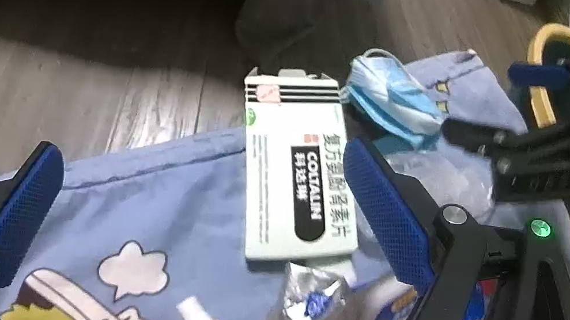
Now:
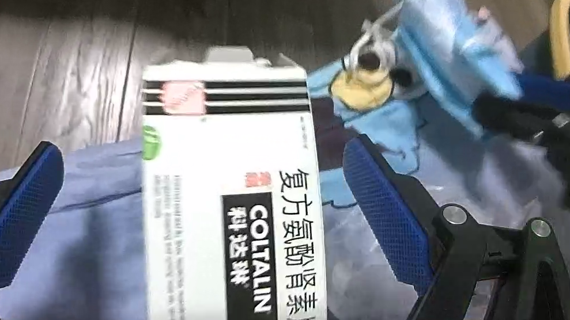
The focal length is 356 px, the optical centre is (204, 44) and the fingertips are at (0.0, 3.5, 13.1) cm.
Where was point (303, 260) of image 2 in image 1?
[339, 187]
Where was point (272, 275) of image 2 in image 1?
[321, 195]
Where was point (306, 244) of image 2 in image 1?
[341, 177]
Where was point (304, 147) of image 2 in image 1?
[337, 121]
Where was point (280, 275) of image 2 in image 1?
[326, 195]
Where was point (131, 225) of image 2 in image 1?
[233, 172]
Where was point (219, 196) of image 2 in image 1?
[289, 146]
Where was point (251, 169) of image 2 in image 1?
[307, 132]
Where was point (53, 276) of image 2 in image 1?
[181, 204]
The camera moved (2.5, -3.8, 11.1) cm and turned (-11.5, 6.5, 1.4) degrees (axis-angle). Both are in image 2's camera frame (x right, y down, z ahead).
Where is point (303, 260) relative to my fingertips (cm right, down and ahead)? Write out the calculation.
Match in image 1: (339, 187)
Lens distortion: too large to triangulate
Estimated depth ≈ 11.7 cm
Right of the camera ≈ 3.9 cm
Down from the camera ≈ 8.5 cm
From the fingertips = (right, down, depth) − fingertips = (3.9, 8.5, 11.7) − (0.0, 3.5, 13.1) = (3.9, 5.0, -1.4) cm
Between the fingers? no
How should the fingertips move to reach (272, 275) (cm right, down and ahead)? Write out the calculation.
Match in image 1: (321, 195)
Lens distortion: too large to triangulate
Estimated depth ≈ 11.3 cm
Right of the camera ≈ 2.6 cm
Down from the camera ≈ 8.8 cm
From the fingertips = (right, down, depth) − fingertips = (2.6, 8.8, 11.3) − (0.0, 3.5, 13.1) = (2.6, 5.3, -1.8) cm
Between the fingers? no
